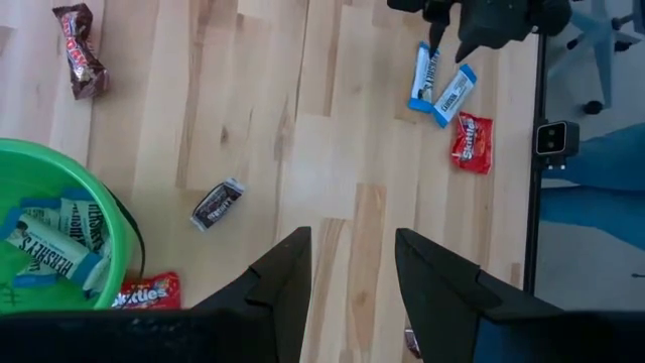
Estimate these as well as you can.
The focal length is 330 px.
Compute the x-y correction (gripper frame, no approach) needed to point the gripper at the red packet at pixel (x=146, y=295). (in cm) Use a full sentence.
The in-plane displacement from the gripper axis to the red packet at pixel (x=146, y=295) amounts to 20.7 cm left and 18.1 cm down.
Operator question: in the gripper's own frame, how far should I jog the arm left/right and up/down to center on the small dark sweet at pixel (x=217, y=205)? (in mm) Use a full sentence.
To center the small dark sweet at pixel (x=217, y=205) on the tool axis, the gripper moves 134 mm left and 93 mm down.
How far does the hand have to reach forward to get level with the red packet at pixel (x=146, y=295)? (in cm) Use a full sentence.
In the pointing direction, the distance still to close between the jaws and the red packet at pixel (x=146, y=295) is 19.5 cm.
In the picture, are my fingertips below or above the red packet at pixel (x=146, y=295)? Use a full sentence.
In the picture, the fingertips are above the red packet at pixel (x=146, y=295).
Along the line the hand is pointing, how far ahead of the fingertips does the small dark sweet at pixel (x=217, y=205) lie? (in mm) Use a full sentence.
Depth-wise, along the approach, the small dark sweet at pixel (x=217, y=205) lies in front of the fingers by 243 mm.
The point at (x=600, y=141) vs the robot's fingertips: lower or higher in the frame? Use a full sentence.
In the frame, the point at (x=600, y=141) appears higher than the robot's fingertips.
